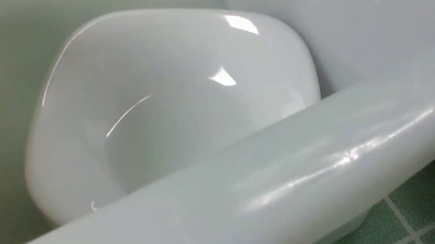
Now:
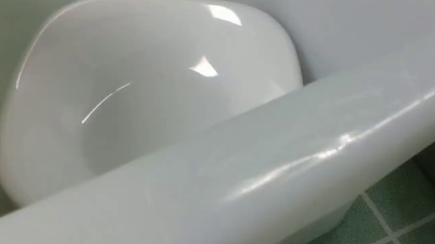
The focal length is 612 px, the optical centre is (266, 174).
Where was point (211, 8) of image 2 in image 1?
[228, 18]
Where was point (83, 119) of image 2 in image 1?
[108, 132]
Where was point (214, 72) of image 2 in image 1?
[232, 81]
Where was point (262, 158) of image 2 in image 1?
[281, 173]
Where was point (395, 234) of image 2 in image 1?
[417, 234]
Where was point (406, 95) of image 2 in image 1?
[418, 106]
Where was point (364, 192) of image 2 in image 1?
[385, 196]
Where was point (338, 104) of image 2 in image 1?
[352, 117]
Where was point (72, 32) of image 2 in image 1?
[95, 48]
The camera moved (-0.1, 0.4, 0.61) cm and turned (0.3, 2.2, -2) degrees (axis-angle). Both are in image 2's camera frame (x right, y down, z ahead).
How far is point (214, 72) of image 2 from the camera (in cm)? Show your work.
Same point in image 1: (232, 81)
Lens distortion: small
Corrected for the turn = (232, 81) rotated by (-0.3, -2.2, 2) degrees = (212, 82)
Shift in y = 82 − 72 = 10 px
Pixels from centre = 82 − 174 = -92 px
Depth = (focal length × move down − pixels from centre × move ahead) / shift = (612 × 0.4 − (-92) × 0.61) / 10 = (244.8 − (-56.12)) / 10 = 300.92 / 10 = 30.1 cm
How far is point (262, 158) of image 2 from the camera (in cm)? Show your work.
Same point in image 1: (281, 173)
Lens distortion: small
Corrected for the turn = (281, 173) rotated by (-0.3, -2.2, 2) degrees = (257, 176)
Shift in y = 176 − 158 = 18 px
Pixels from centre = 176 − 174 = 2 px
Depth = (focal length × move down − pixels from centre × move ahead) / shift = (612 × 0.4 − 2 × 0.61) / 18 = (244.8 − 1.22) / 18 = 243.58 / 18 = 13.5 cm
